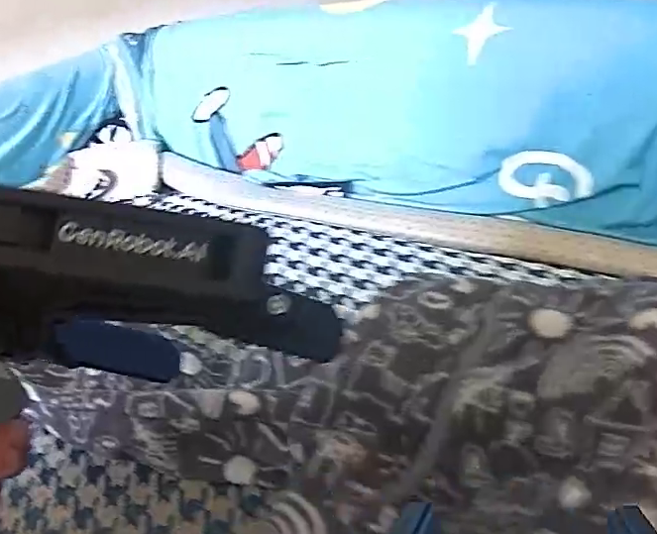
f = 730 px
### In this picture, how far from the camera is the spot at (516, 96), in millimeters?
524 mm

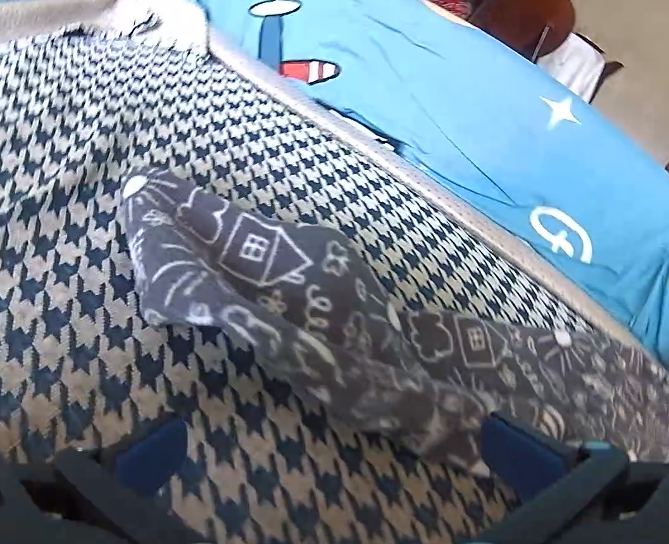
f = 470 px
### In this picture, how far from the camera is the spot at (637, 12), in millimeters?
2953 mm

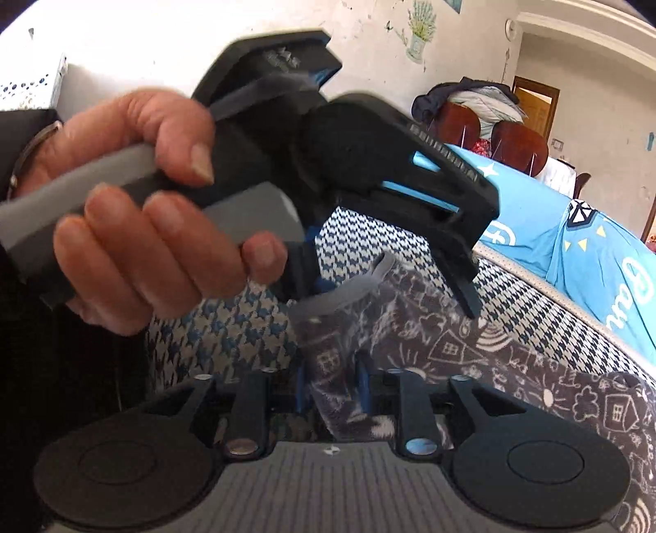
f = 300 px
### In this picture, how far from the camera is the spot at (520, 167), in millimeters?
1390 mm

